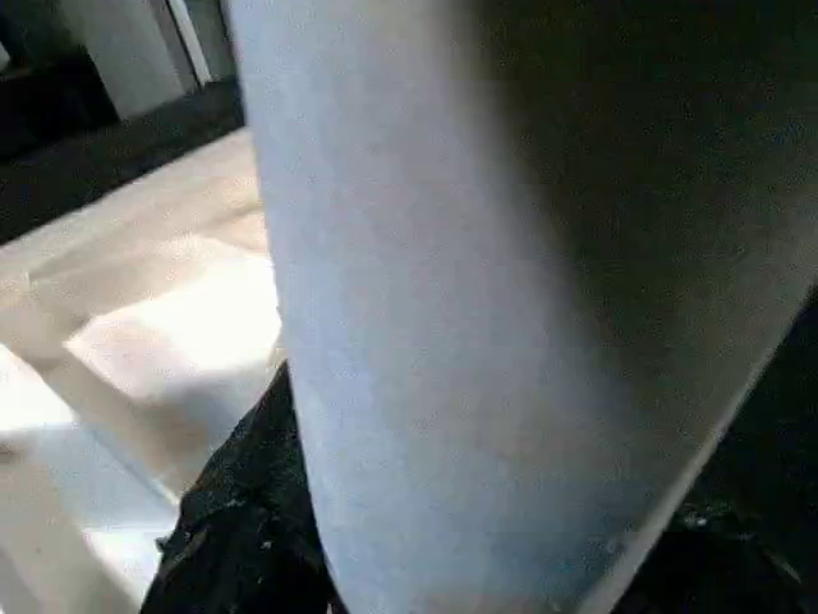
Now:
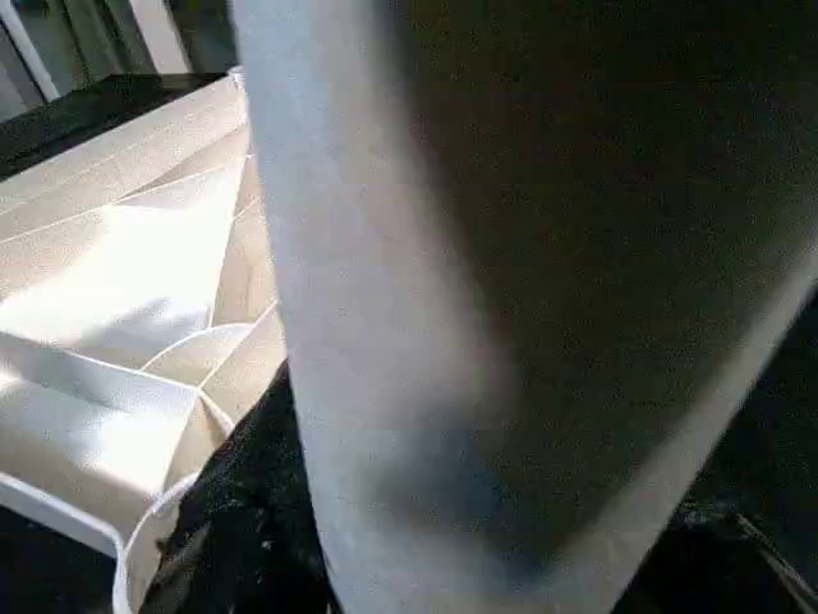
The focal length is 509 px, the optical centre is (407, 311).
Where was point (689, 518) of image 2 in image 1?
on the gripper
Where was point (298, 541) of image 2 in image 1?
on the gripper
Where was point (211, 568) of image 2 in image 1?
on the gripper
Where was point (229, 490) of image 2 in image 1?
on the gripper
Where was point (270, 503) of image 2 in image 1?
on the gripper
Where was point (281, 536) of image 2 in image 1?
on the gripper
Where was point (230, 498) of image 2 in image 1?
on the gripper
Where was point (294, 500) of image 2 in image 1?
on the gripper
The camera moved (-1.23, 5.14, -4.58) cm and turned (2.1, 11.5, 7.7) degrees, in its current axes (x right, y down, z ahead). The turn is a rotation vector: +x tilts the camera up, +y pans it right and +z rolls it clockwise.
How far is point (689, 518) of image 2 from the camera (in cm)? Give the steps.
In image 1: it moves with the camera, so can't triangulate
Depth ≈ 7.0 cm
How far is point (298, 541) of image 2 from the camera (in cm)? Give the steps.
In image 1: it moves with the camera, so can't triangulate
Depth ≈ 7.0 cm
